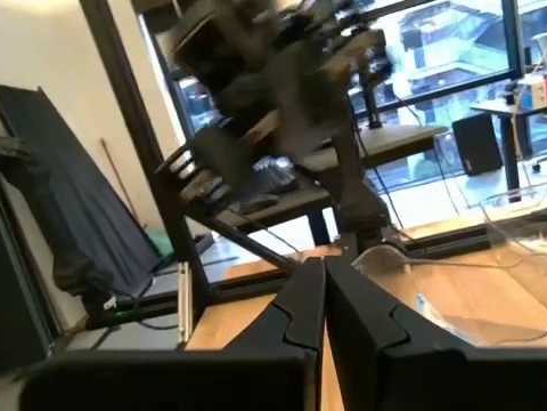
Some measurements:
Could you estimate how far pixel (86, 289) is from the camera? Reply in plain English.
It's 0.80m away.
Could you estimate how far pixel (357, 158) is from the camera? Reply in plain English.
It's 0.65m away.
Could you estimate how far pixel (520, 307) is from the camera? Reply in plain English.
It's 0.49m away.
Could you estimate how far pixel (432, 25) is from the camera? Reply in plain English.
It's 3.24m away.
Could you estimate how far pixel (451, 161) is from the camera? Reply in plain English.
It's 3.43m away.
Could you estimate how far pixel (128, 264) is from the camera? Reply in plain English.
It's 3.06m away.
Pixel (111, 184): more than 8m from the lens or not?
No
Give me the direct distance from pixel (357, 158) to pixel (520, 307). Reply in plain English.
0.34m
